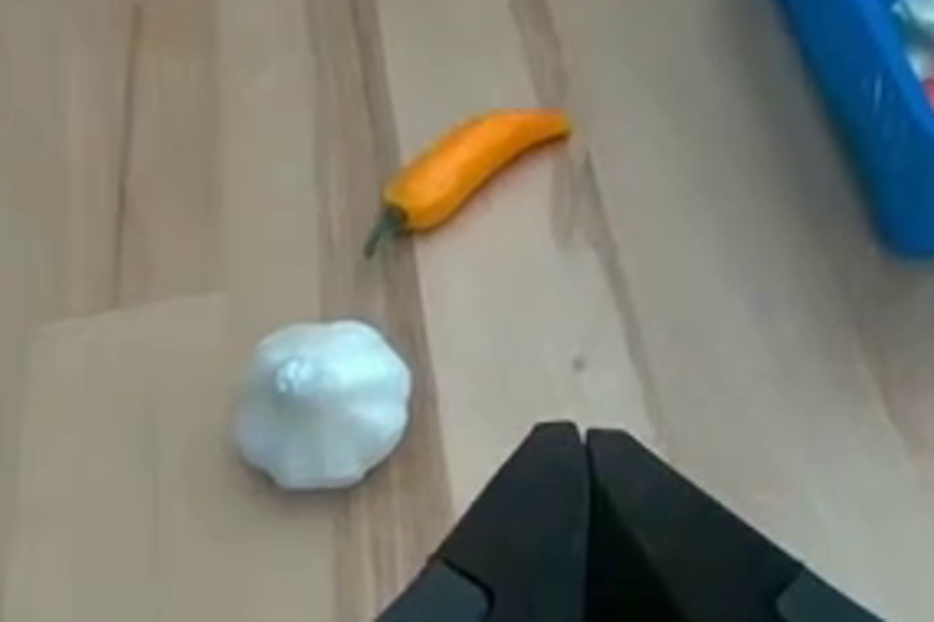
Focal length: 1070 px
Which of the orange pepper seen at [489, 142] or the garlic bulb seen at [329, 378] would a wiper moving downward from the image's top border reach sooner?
the orange pepper
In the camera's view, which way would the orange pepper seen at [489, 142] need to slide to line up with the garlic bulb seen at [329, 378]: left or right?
left
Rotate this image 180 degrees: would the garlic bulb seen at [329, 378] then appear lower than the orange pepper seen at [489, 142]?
no
